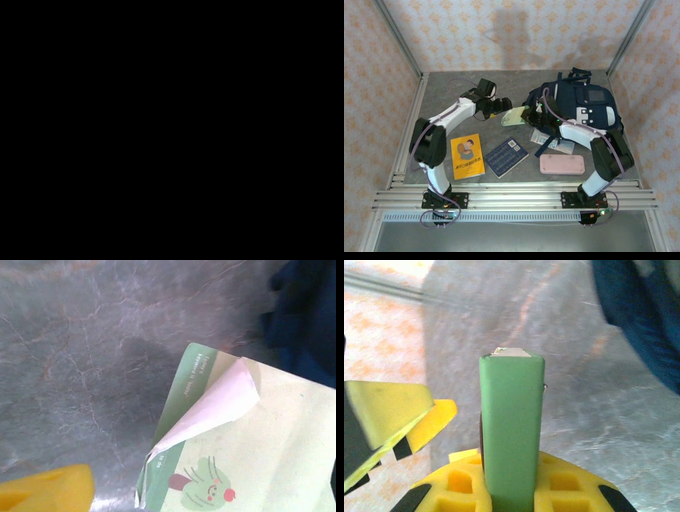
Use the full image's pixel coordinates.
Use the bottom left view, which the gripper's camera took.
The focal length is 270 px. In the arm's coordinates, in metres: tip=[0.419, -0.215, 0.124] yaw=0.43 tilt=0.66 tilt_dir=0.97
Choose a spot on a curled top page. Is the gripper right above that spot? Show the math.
Curled top page: at (218, 404)
Going straight down, the gripper lands at: (166, 437)
Error right in the image ≈ 0.021 m
Error up in the image ≈ 0.015 m
Image right, in the arm's axes = (cos(yaw), sin(yaw)) = (cos(0.43), sin(0.43)) = (0.909, 0.417)
Image up, in the arm's axes = (-sin(yaw), cos(yaw)) = (-0.417, 0.909)
Move = error right × image right + error up × image up = 0.021 × (0.909, 0.417) + 0.015 × (-0.417, 0.909) = (0.013, 0.022) m
Target = tip + move = (0.419, -0.215) + (0.013, 0.022) = (0.432, -0.193) m
Length of the move = √(0.013² + 0.022²) = 0.026 m
Lined up (within 0.02 m)? 0.026 ≥ 0.02, so no
